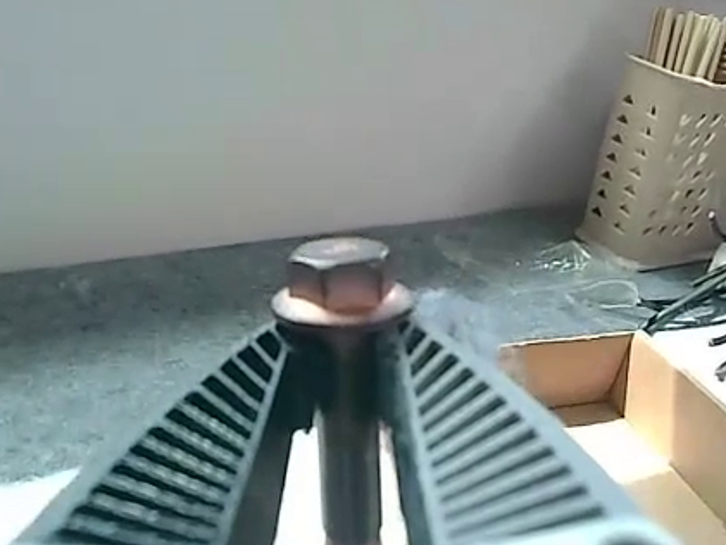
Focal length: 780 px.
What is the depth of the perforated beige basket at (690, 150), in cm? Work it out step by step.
Physical size ≈ 15.2 cm
Edges: (654, 266), (713, 84)
Size in the image = sqrt((713 - 654)^2 + (266 - 84)^2) = 191 px
Depth = focal length * physical size / size in the image = 780 * 15.2 / 191 = 62.1 cm
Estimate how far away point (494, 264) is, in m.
0.596
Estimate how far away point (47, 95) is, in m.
0.449
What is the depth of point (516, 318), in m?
0.530
